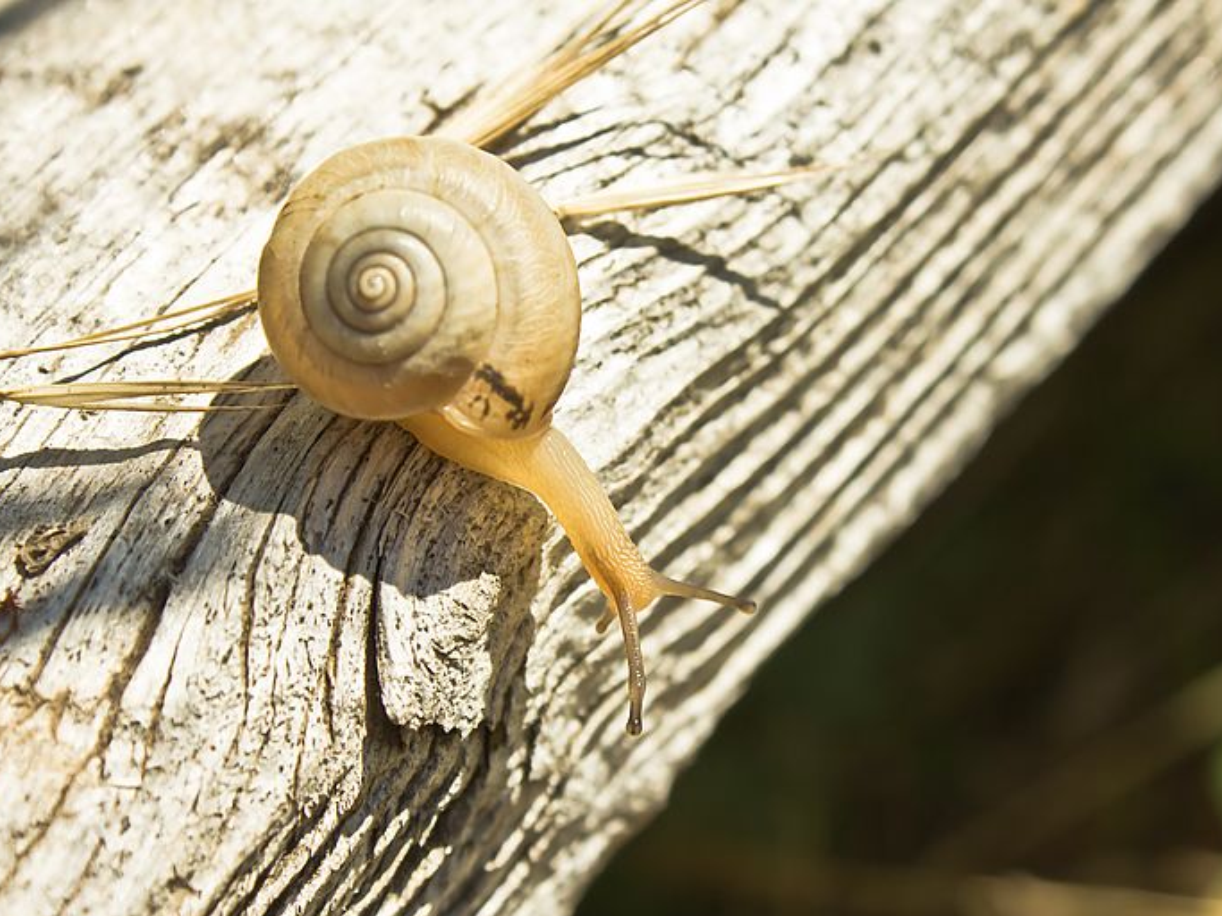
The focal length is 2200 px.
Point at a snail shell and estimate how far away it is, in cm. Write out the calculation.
Location: (421, 288)
Edge pixels: (278, 224), (575, 356)
Size in pixels = √((575 − 278)² + (356 − 224)²) = 325 px
True size ≈ 1.4 cm
Distance from the camera = focal length × true size / size in pixels = 2200 × 1.4 / 325 = 9.5 cm
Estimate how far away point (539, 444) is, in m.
0.094
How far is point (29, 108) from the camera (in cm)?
10.0
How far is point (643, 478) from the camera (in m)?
0.099
